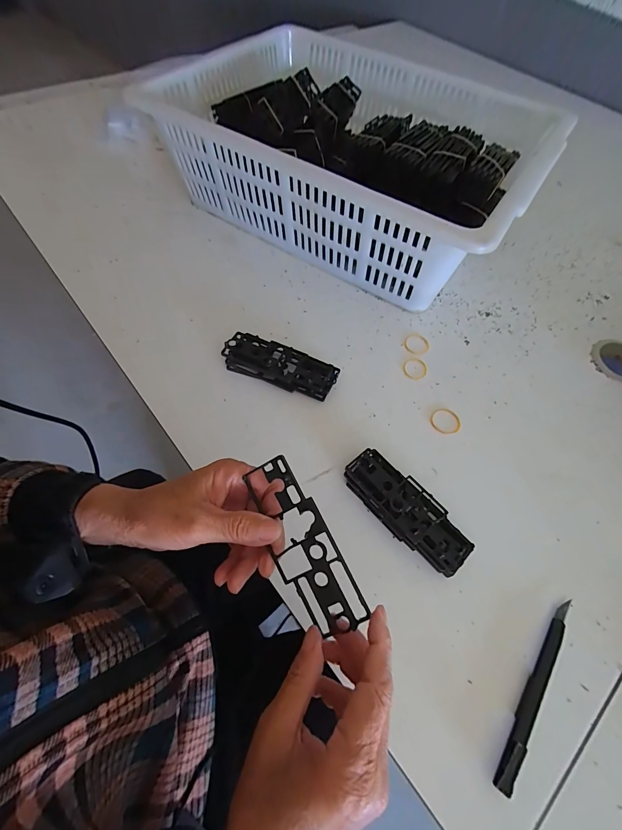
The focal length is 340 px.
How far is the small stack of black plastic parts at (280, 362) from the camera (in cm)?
39.2
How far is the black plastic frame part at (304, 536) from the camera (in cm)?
23.4
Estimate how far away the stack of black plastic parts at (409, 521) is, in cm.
31.9
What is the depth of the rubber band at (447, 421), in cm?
37.9
